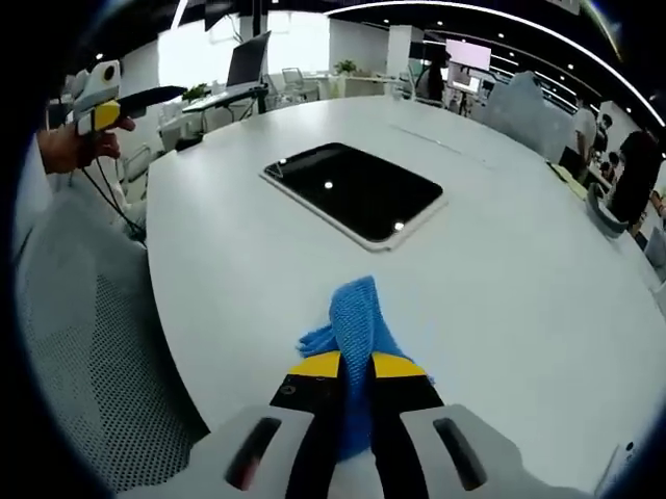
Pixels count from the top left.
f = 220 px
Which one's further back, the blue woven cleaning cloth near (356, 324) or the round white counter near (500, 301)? the round white counter
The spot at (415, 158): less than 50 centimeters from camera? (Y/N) Y
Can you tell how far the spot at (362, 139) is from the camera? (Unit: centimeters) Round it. roughly 41 centimeters
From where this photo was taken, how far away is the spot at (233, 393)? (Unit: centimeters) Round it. roughly 12 centimeters
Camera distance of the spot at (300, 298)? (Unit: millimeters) roughly 172 millimeters
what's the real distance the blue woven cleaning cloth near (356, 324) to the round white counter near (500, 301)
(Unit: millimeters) roughly 149 millimeters
